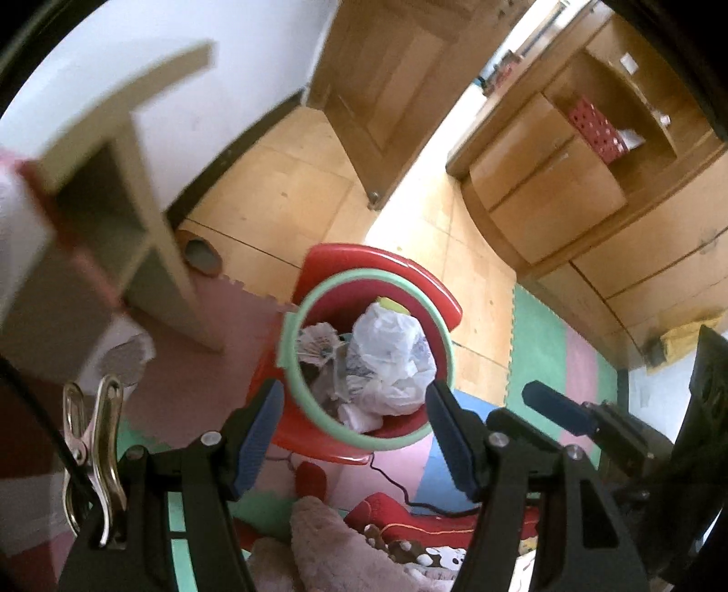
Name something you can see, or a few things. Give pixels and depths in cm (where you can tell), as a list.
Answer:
- black cable [396, 487]
- crumpled white plastic bag [391, 351]: 38.2 cm
- white shuttlecock [319, 342]: 39.4 cm

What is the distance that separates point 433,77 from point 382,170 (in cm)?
42.9

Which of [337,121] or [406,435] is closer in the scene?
[406,435]

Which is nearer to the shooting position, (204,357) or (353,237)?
(204,357)

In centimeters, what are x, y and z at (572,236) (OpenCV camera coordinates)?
(95.8, -32.4, 89.9)

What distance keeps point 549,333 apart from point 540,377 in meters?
0.279

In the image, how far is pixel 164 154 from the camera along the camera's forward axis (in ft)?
1.768

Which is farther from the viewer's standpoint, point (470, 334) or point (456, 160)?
point (456, 160)

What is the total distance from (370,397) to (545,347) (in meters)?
1.273

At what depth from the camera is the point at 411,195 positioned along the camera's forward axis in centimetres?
120.8

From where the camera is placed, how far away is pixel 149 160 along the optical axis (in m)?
0.496

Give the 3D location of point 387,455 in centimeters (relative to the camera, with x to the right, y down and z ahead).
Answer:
(11.2, 45.1, 78.5)

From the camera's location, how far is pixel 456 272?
3.711 feet

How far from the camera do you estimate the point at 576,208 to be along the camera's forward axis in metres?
0.800

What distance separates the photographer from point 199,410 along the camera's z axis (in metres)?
0.657

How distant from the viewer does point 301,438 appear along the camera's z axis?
49.4 centimetres

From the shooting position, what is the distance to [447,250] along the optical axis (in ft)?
3.793

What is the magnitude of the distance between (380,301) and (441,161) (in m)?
1.404
